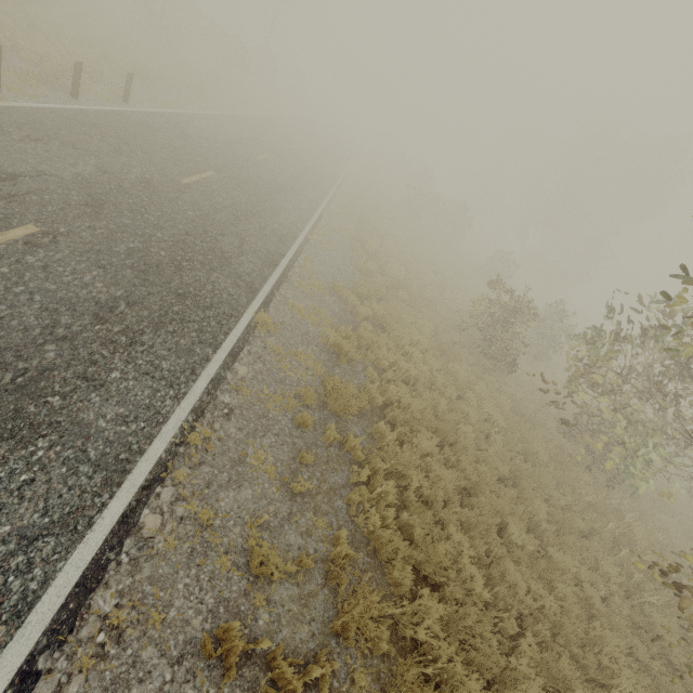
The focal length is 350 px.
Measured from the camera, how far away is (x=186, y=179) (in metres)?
10.4

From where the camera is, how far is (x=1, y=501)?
10.8 feet

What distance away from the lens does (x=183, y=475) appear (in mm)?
4445

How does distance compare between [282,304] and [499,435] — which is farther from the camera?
[499,435]

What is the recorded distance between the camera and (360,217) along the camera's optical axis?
18.6 meters

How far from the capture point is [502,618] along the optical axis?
5.84 metres

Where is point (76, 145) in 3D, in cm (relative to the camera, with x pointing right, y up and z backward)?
(-653, 485, -838)

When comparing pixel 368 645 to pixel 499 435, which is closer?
pixel 368 645

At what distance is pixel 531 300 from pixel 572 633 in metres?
10.4

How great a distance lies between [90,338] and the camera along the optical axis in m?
4.96

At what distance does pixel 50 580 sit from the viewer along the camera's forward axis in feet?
10.3

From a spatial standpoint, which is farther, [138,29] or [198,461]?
[138,29]

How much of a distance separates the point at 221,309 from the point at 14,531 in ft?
15.3

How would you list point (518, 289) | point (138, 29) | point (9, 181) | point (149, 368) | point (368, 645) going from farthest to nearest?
point (518, 289), point (138, 29), point (9, 181), point (149, 368), point (368, 645)

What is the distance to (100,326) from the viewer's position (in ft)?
17.0

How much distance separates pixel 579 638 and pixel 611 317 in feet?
21.2

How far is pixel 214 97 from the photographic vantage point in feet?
70.3

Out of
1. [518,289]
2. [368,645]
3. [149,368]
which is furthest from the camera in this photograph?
[518,289]

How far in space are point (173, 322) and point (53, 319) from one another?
165cm

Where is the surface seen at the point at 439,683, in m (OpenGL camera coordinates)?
(1.24, -4.53, -4.66)

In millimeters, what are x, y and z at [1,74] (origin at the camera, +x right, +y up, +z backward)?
(-9199, 7264, -9242)

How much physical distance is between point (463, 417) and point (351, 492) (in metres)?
5.26
